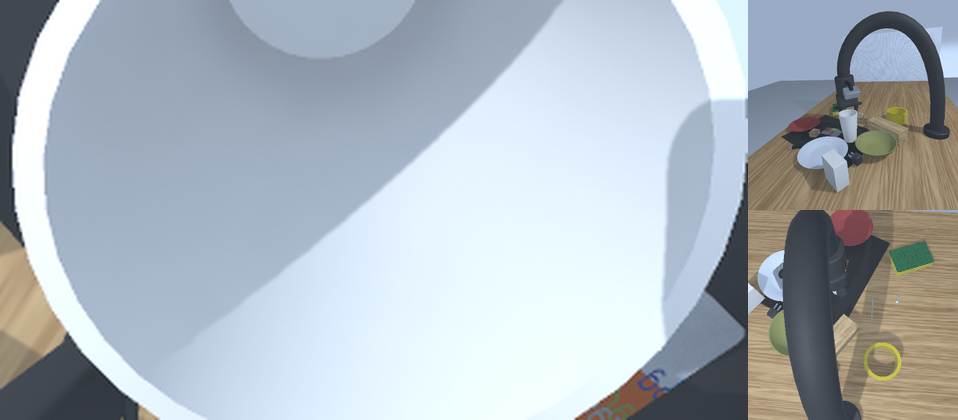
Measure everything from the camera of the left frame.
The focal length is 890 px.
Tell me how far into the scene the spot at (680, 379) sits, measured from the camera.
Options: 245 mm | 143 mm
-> 245 mm
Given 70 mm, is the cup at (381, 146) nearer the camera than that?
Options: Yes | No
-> No
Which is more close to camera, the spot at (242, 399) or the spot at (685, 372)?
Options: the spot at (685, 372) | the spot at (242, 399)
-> the spot at (242, 399)
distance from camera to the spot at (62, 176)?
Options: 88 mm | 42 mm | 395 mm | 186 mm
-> 88 mm
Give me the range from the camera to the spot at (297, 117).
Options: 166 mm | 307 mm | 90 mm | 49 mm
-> 166 mm
